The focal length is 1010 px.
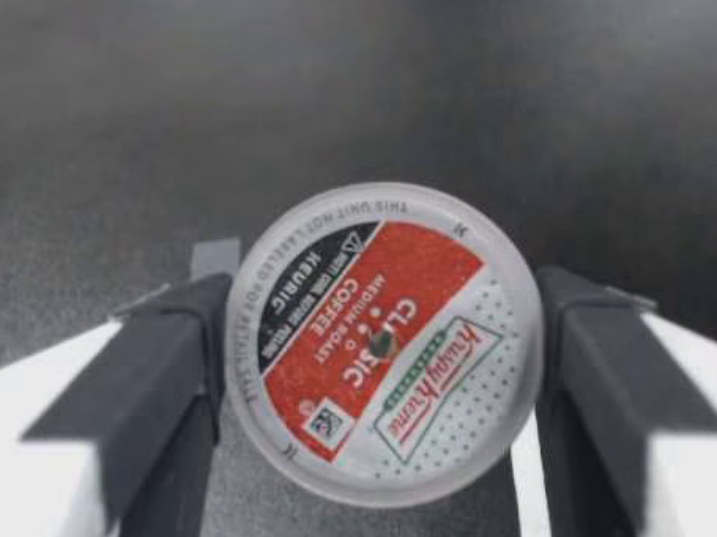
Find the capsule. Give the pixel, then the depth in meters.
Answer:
[383, 345], 0.116 meters

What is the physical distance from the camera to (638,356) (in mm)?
88

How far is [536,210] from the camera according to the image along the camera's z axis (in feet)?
1.209

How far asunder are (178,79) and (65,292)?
11.2cm

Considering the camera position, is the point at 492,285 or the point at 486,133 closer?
the point at 492,285

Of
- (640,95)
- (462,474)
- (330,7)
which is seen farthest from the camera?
(330,7)

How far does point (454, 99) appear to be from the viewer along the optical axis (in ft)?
1.330

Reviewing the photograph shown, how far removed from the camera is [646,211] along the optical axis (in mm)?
360

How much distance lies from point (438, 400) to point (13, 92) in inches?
15.33

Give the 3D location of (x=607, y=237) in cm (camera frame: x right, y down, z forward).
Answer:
(8.8, -1.1, 35.6)

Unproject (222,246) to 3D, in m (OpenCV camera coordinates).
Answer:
(-0.051, -0.008, 0.383)

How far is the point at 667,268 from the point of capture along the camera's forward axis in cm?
34.5

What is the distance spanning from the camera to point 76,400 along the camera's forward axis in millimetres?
80

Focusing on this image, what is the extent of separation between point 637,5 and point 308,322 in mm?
343

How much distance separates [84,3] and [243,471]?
26.3 cm

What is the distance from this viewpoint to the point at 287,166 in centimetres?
40.1

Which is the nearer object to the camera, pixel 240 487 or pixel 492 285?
pixel 492 285

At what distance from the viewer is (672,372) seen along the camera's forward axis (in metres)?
0.083
